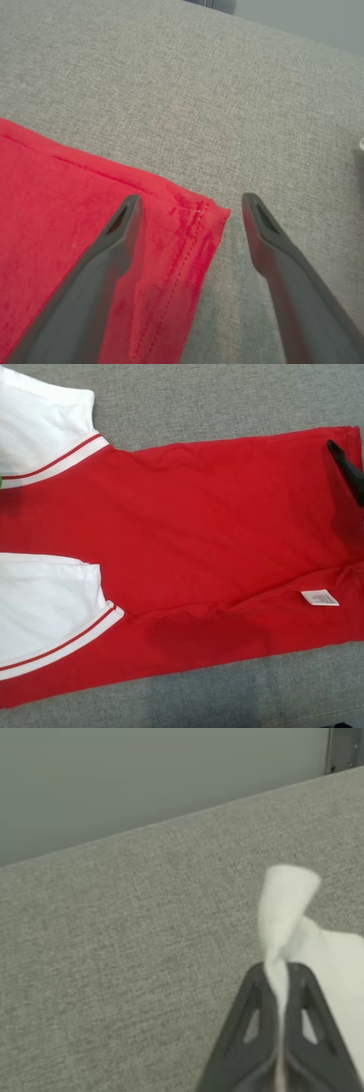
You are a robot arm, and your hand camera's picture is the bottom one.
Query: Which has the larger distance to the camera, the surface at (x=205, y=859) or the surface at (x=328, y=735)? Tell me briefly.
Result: Probably the surface at (x=328, y=735).
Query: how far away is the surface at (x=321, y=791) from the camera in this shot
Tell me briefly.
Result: Somewhere near 8.8 inches.
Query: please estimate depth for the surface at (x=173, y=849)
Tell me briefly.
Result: Close to 8.2 inches.
